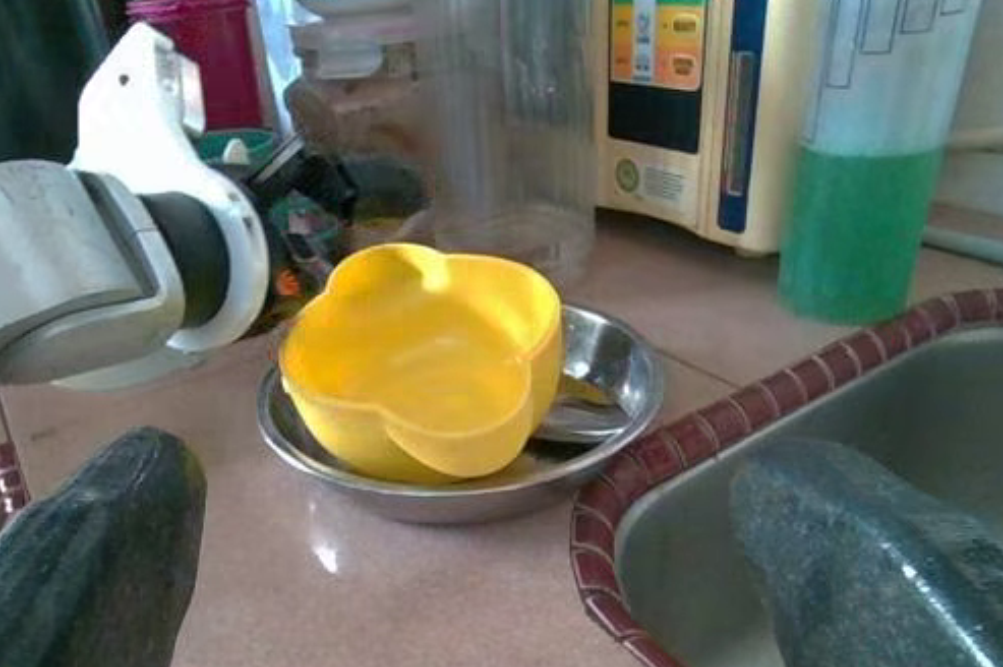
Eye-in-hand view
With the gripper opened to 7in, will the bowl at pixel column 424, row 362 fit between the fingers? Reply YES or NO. YES
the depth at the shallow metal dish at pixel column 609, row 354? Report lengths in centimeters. Maybe 35.6cm.
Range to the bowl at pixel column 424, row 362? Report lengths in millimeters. 352mm or so.
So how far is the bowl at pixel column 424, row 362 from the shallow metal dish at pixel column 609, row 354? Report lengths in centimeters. Roughly 8.1cm in a straight line.
